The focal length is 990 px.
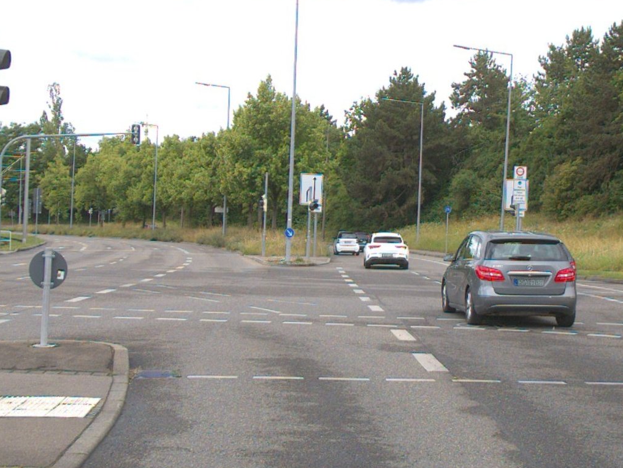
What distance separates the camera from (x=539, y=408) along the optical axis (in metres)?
8.55

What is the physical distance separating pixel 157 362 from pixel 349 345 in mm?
2948

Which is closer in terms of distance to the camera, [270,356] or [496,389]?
[496,389]

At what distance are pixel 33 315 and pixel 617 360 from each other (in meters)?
9.58

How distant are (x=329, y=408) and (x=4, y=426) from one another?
8.74 ft

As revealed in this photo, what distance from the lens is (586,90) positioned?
237 ft

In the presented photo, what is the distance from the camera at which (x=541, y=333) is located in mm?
15080

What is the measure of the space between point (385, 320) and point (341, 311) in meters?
2.13

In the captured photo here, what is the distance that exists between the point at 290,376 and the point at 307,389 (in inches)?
30.2

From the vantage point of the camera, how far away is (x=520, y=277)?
15.5 metres

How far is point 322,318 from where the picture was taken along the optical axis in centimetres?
1707

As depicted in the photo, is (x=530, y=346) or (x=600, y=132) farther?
(x=600, y=132)

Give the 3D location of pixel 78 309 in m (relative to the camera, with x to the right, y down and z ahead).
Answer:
(-4.20, 1.30, 17.95)

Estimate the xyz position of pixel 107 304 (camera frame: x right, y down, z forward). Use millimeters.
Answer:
(-3946, 1300, 19320)

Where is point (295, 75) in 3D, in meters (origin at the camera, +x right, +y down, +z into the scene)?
(-0.68, -6.50, 42.72)

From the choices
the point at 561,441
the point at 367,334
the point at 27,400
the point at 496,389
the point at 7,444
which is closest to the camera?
the point at 7,444

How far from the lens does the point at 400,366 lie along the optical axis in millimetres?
11041

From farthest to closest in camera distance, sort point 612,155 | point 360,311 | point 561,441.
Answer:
point 612,155
point 360,311
point 561,441

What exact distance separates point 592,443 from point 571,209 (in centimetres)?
6644

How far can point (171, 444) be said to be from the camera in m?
7.13

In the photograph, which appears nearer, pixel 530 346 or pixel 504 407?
pixel 504 407

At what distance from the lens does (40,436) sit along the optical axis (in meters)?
7.05

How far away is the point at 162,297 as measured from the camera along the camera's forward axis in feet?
71.9
